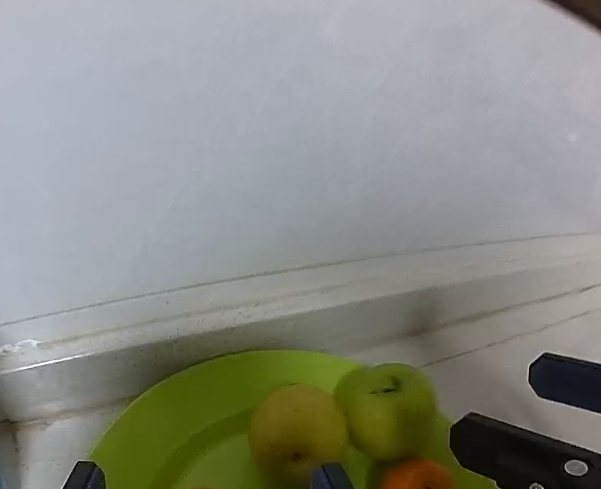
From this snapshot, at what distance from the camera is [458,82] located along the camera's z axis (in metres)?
0.25

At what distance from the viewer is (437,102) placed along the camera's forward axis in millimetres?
249

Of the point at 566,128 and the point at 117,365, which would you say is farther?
the point at 566,128

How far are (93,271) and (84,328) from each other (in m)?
0.04

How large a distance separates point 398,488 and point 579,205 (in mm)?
324

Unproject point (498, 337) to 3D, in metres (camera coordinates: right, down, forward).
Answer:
(0.164, 0.066, 0.357)

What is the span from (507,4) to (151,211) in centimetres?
23.0

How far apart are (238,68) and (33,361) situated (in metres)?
0.17

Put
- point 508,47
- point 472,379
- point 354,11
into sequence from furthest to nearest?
1. point 472,379
2. point 508,47
3. point 354,11

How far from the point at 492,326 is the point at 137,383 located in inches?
11.13

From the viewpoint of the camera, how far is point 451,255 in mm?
331

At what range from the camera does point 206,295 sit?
25.1 cm

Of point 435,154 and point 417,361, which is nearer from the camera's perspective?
point 435,154

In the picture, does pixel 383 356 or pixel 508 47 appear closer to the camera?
pixel 508 47

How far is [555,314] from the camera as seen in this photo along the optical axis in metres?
0.40

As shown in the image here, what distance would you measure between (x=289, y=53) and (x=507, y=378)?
268 mm

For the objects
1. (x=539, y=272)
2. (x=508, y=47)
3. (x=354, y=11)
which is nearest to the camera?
(x=354, y=11)

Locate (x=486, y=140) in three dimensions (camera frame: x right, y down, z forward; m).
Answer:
(0.121, -0.071, 0.283)

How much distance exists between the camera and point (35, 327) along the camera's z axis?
21.0cm

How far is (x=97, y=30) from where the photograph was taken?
15.4 cm

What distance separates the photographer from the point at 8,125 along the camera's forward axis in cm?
15.5

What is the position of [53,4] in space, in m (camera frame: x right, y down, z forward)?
(-0.082, -0.094, 0.140)

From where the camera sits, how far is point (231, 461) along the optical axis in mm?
222
